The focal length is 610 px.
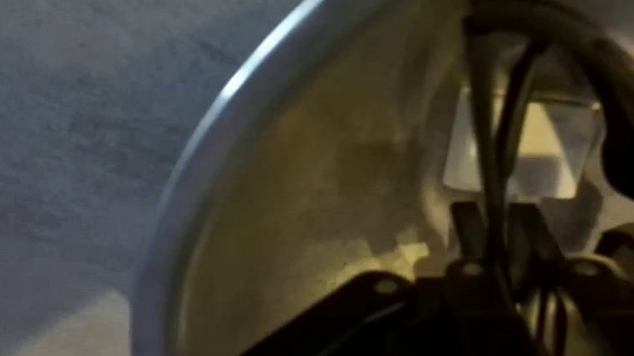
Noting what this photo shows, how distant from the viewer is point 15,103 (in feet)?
0.539

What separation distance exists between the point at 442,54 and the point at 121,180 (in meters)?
0.095

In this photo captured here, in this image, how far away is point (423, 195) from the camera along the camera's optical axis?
0.175m

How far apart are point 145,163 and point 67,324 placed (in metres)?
0.073

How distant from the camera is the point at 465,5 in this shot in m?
0.142

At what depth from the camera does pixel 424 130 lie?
163 millimetres

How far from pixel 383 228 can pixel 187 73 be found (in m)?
0.071

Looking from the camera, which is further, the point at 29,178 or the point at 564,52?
the point at 29,178

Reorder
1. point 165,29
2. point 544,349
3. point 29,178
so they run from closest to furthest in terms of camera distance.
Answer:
1. point 544,349
2. point 165,29
3. point 29,178

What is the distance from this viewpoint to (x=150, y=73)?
0.520 feet

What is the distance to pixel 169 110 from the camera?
16.5cm

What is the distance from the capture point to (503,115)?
0.151 m

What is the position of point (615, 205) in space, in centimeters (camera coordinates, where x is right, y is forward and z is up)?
(9.0, 17.5, -0.8)

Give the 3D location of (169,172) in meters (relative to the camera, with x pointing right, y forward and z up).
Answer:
(-0.041, 0.176, 0.002)

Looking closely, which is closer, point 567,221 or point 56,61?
point 56,61

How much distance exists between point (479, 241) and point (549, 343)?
0.090 feet

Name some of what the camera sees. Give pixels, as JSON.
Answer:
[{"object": "glasses", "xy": [515, 148]}]

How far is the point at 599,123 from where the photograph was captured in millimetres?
159
